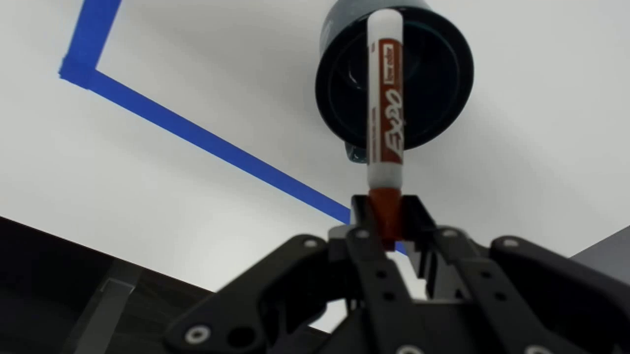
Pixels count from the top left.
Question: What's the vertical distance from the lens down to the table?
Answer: Approximately 31.1 centimetres.

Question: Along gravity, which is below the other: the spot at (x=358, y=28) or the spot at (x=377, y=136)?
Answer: The spot at (x=358, y=28).

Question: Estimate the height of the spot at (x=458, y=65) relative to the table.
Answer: Approximately 8.2 centimetres.

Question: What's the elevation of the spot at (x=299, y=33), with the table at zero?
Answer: Approximately 0.0 centimetres.

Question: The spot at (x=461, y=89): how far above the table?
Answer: Approximately 8.3 centimetres.

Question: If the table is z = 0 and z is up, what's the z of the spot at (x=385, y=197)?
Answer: Approximately 19.2 centimetres.

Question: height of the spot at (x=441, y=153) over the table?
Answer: Approximately 0.0 centimetres.

